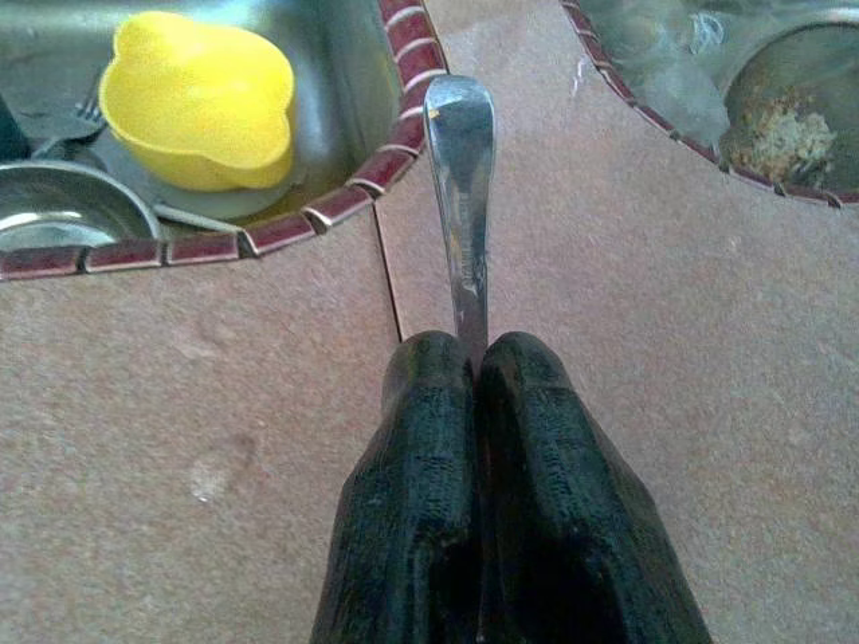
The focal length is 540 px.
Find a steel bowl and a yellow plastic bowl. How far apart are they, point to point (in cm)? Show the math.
Steel bowl: at (55, 201), depth ≈ 30.4 cm
Yellow plastic bowl: at (195, 94), depth ≈ 31.1 cm
Difference in the image plane ≈ 9.9 cm
Depth difference = 31.1 - 30.4 = 0.7 cm
Distance = √(difference in the image plane² + depth difference²) = √(9.9² + 0.7²) = 9.9 cm
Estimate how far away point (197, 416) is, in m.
0.129
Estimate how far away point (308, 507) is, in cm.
12.4
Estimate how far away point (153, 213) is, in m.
0.307
